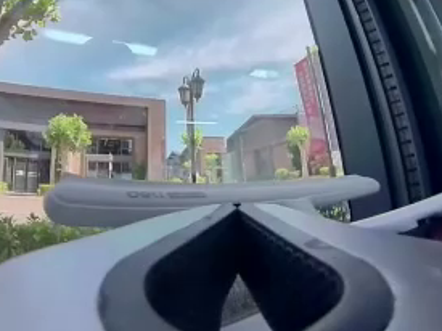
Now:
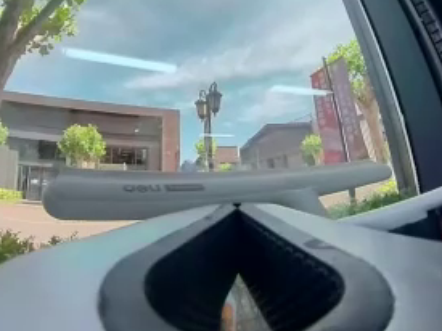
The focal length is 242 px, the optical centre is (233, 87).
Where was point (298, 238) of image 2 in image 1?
on the gripper
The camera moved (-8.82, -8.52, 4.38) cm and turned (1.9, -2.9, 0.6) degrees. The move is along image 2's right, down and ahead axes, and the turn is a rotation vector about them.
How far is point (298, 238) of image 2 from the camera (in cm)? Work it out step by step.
Same point in image 1: it moves with the camera, so can't triangulate
Depth ≈ 7.0 cm
